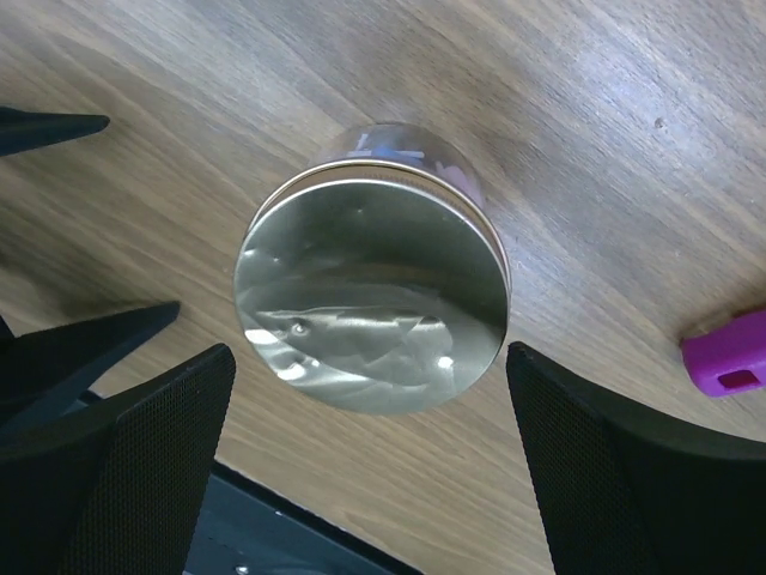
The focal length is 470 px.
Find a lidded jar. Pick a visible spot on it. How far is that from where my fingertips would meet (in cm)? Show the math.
Where the fingertips would meet: pixel (367, 352), depth ≈ 14.9 cm
Lidded jar: pixel (370, 300), depth ≈ 13.6 cm
Forward = object depth − fingertip depth = 13.6 − 14.9 = -1.3 cm
Right of the fingertips ≈ 0.1 cm
Down from the fingertips ≈ -1.7 cm
Straight-line distance = √(forward² + right² + down²) = √((-1.3)² + 0.1² + (-1.7)²) = 2.1 cm
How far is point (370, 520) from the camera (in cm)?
30.9
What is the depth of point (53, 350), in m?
0.206
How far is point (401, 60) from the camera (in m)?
0.164
